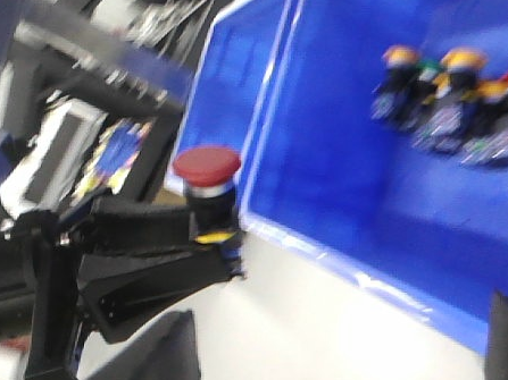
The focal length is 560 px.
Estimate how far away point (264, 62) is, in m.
1.06
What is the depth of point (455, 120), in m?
0.49
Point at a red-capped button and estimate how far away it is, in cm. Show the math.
Position in the image: (203, 166)
Edge pixels: (173, 167), (240, 167)
Apparent size = 240 − 173 = 67 px
Actual size ≈ 3.6 cm
Depth = focal length × actual size ÷ apparent size = 560 × 3.6 ÷ 67 = 30.1 cm
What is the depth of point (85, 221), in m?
0.33
